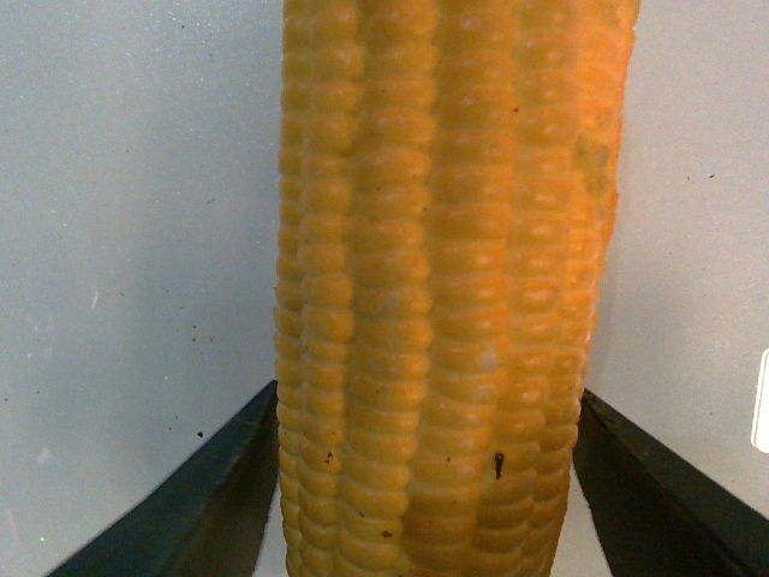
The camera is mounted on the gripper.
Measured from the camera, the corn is 6cm away.
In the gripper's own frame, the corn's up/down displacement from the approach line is 4cm up.
